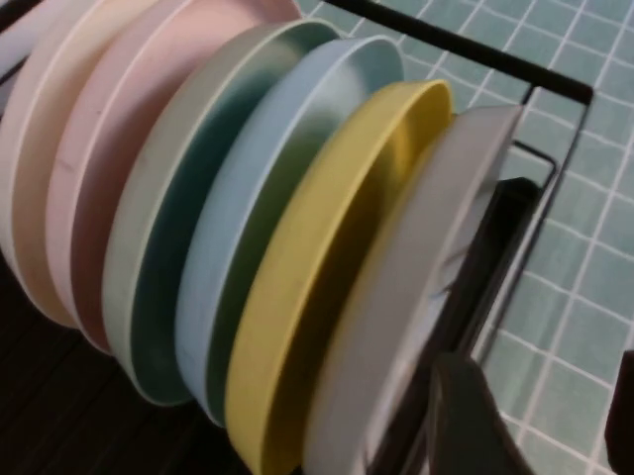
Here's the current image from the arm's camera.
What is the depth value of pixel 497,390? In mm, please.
It's roughly 353 millimeters from the lens.
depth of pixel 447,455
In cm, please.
Somewhere near 7.8 centimeters.
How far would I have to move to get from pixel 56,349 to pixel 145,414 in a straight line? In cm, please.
6.2 centimeters or so.
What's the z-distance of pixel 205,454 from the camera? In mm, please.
Somewhere near 310 millimeters.
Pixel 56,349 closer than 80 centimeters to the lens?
yes
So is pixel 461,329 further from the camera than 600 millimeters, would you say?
no
